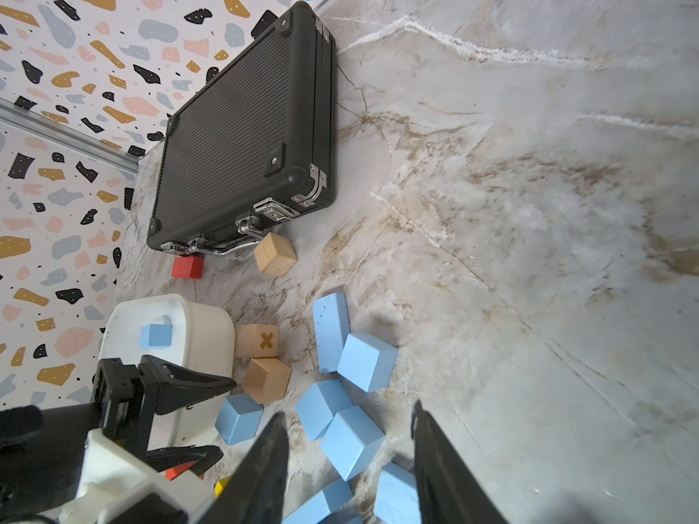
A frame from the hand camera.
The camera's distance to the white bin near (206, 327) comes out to 32.1 cm.
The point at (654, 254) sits 15.7 cm from the camera.
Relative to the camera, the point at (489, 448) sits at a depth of 18.4 cm.
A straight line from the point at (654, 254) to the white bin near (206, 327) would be 36.6 cm long.
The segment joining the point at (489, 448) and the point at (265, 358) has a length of 20.6 cm.
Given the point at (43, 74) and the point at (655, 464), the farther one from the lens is the point at (43, 74).
